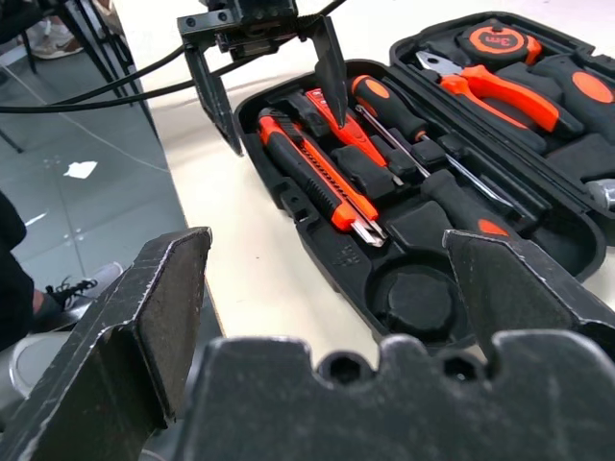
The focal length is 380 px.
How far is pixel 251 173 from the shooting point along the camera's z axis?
29.4 cm

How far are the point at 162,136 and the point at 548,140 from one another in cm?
30.3

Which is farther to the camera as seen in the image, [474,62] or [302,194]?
[474,62]

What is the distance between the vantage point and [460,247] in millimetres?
95

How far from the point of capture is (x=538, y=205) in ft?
0.739

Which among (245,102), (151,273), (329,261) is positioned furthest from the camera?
(245,102)

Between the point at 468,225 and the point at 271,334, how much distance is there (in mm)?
128

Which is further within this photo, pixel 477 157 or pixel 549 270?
pixel 477 157

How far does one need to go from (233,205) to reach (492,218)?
0.170 metres

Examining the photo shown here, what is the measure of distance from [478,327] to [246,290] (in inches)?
6.42

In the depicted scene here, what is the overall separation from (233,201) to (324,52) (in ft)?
0.401

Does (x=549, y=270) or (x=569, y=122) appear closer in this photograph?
(x=549, y=270)

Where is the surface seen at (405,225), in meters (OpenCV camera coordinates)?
(0.060, -0.002, 0.225)

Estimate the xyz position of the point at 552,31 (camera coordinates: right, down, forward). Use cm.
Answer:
(21.2, -16.7, 32.1)

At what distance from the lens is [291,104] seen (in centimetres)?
30.9

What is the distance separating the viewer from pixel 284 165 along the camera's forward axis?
26.3cm

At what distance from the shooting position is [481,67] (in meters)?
0.300

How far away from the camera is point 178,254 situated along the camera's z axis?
7.8 centimetres

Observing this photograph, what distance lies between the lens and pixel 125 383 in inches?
2.40

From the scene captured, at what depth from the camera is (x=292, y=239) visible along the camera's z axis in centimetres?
25.3

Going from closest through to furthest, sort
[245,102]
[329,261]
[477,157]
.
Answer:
[329,261], [477,157], [245,102]

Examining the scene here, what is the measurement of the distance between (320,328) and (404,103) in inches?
7.46

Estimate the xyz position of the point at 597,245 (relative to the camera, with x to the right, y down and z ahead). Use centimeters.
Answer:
(15.3, 0.9, 19.6)
